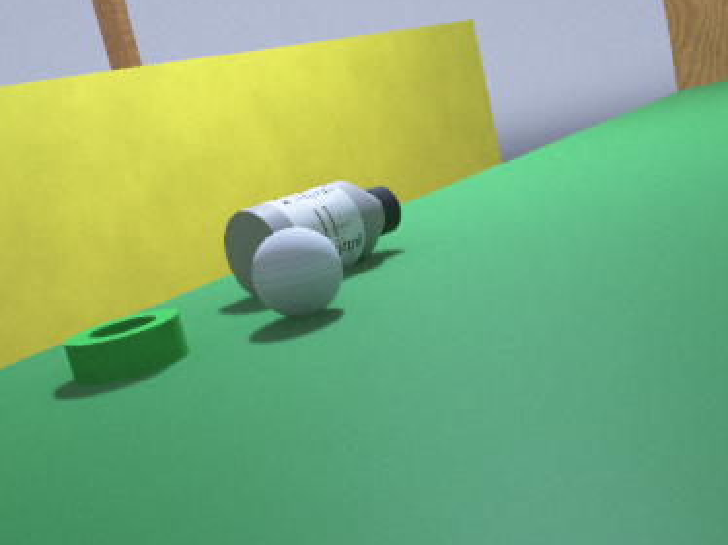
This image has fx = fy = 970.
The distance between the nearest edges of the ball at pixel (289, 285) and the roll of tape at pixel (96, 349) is 3.7 cm.
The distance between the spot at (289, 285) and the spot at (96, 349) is 8.9 cm.
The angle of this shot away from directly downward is 81°.
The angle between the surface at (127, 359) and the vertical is 0°.
